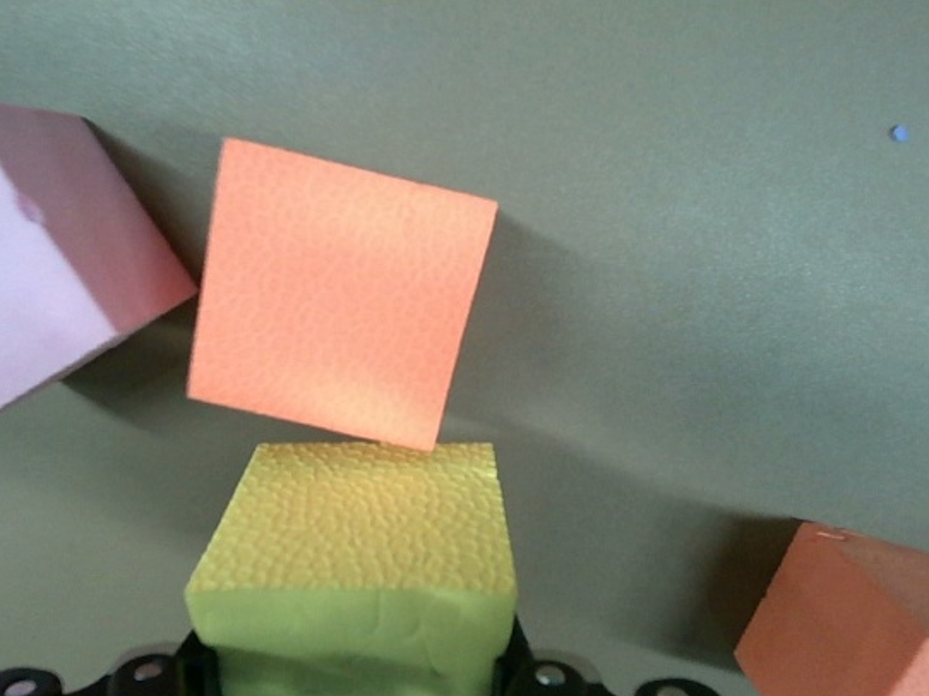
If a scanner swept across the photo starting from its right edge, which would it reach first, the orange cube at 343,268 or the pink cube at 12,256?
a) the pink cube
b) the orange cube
b) the orange cube
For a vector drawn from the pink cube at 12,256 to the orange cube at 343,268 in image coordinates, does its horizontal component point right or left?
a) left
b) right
b) right
